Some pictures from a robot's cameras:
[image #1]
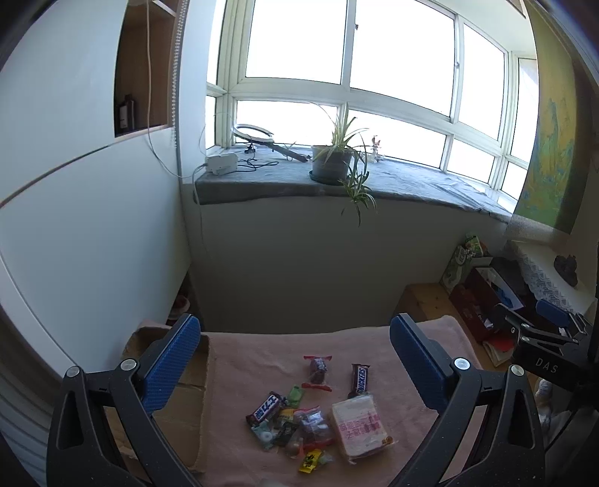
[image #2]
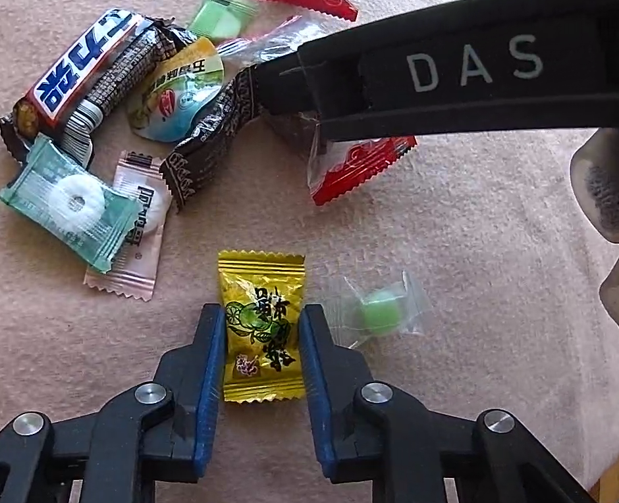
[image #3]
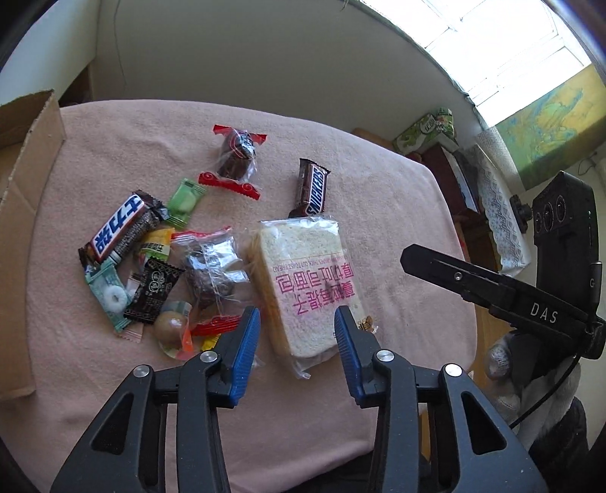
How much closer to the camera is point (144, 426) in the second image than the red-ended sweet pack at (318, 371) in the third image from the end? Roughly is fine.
12 inches
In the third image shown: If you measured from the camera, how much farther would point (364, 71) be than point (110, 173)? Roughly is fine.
16 inches
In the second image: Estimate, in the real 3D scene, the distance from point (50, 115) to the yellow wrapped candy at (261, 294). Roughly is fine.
4 inches
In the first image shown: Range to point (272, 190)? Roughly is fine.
28 inches
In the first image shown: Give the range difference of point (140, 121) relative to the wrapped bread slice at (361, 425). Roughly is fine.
10 inches
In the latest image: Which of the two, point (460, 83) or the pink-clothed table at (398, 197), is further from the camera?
point (460, 83)
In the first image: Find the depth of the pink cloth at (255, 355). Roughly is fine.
16 inches
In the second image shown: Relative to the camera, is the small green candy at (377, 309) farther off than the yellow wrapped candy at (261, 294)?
yes
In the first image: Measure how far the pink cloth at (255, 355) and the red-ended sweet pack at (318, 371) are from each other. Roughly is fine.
5 inches
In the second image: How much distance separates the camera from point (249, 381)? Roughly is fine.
4 inches
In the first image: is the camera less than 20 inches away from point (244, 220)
no
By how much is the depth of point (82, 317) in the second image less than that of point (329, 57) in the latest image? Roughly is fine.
15 inches
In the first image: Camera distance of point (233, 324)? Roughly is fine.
41 inches
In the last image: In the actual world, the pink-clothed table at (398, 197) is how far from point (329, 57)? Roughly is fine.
20 inches
